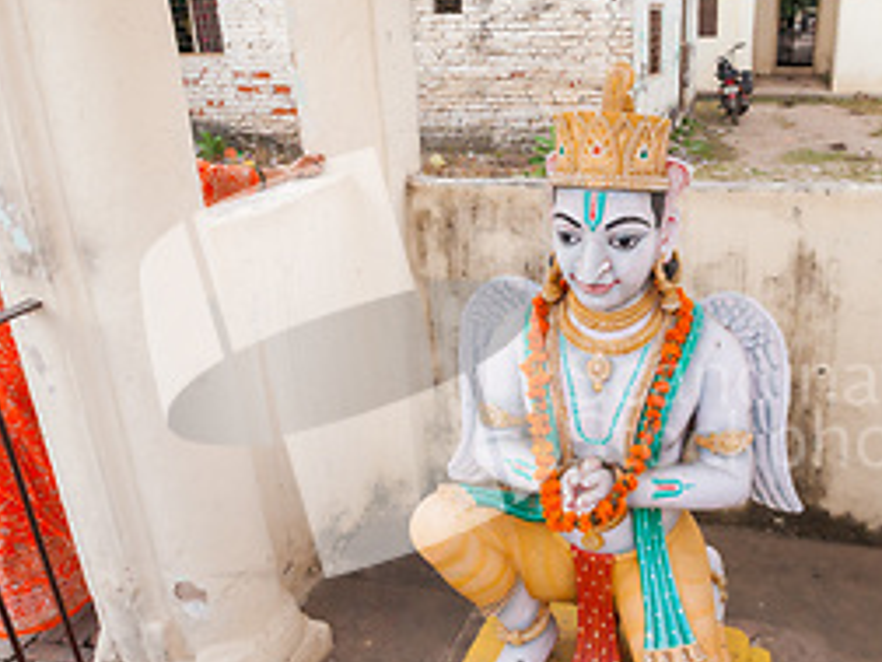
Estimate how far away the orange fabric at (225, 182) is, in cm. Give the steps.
Edges: (200, 181), (262, 181)
Real size ≈ 26.1 cm
Apparent size = 262 - 200 = 62 px
Focal length ≈ 890 px
Depth = focal length * real size / apparent size = 890 * 26.1 / 62 = 374.7 cm
